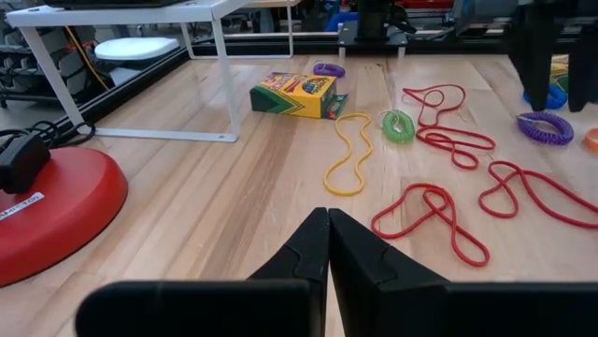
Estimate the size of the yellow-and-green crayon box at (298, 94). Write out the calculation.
True size: about 12.5 cm
Endpoints: (251, 90), (344, 99)
Apparent size = sqrt((344 - 251)^2 + (99 - 90)^2) = 93 px
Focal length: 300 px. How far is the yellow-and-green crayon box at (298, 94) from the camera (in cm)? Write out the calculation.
Depth = focal length * true size / apparent size = 300 * 12.5 / 93 = 40.3 cm
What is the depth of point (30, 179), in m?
0.247
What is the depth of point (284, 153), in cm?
31.6
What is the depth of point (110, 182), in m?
0.259
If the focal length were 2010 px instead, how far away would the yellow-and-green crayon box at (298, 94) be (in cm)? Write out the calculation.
Depth = focal length * true size / apparent size = 2010 * 12.5 / 93 = 270.2 cm
